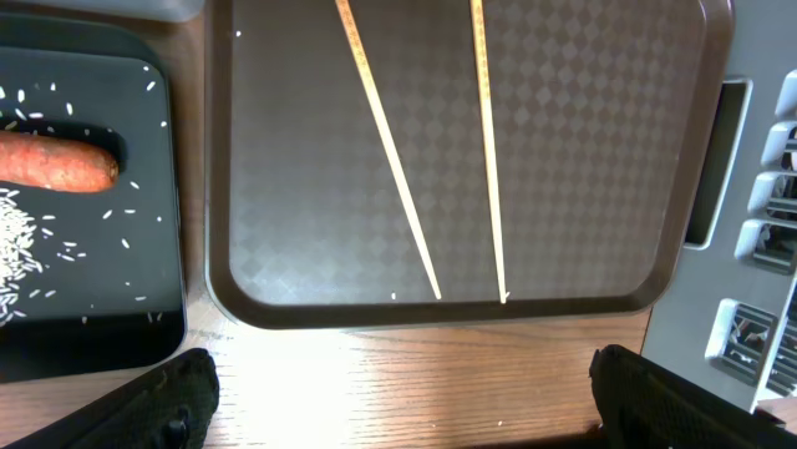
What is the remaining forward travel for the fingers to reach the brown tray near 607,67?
The axial distance from the jaws to the brown tray near 607,67 is 27.8 cm.

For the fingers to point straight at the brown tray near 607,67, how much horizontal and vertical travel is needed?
To point right at the brown tray near 607,67, I need to shift 16.6 cm to the right and 4.3 cm up.

